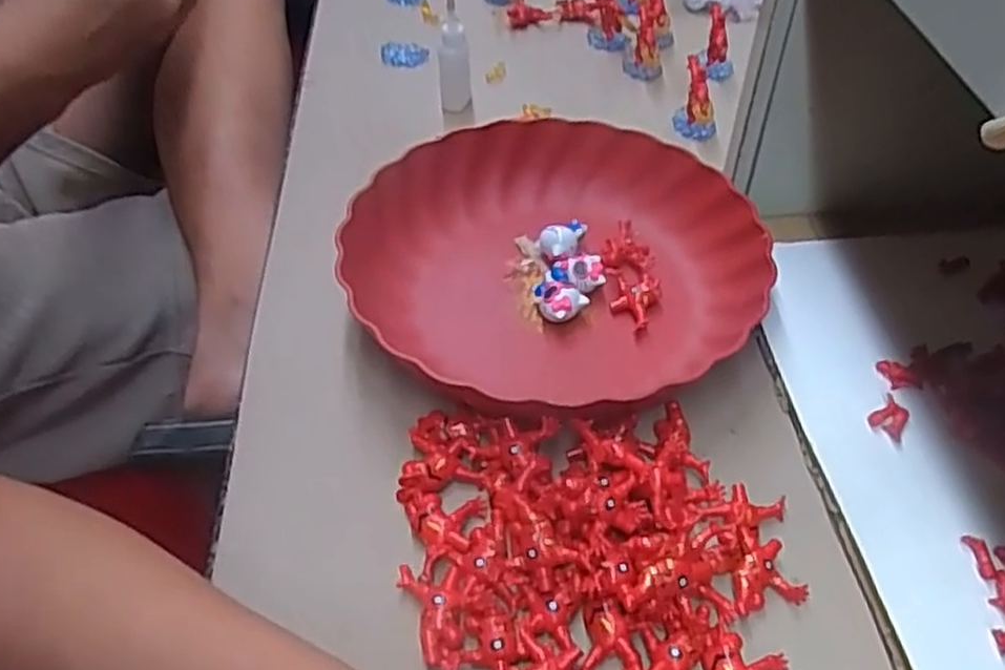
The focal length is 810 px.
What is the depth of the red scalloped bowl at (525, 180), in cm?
49.4
